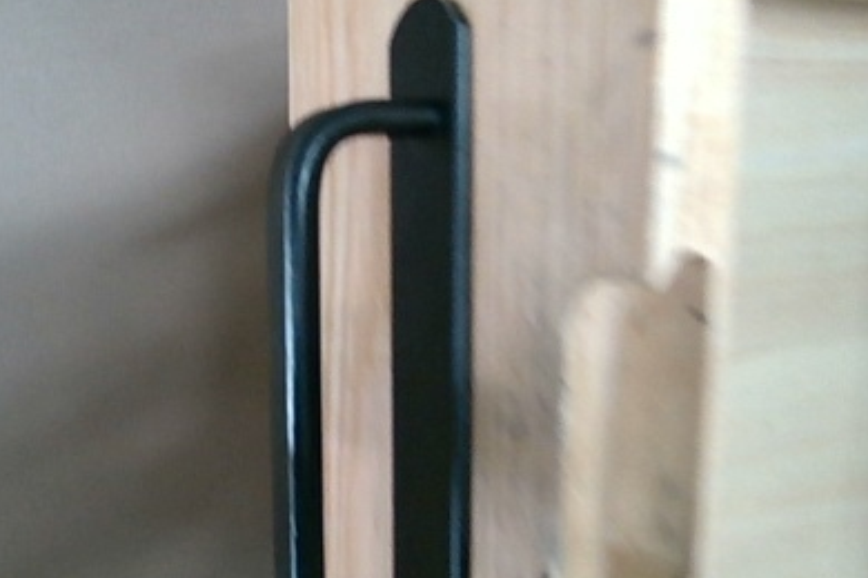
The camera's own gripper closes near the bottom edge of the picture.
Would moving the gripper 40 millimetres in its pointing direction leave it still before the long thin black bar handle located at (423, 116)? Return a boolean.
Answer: false
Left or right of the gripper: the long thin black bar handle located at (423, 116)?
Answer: For the long thin black bar handle located at (423, 116), it's right.
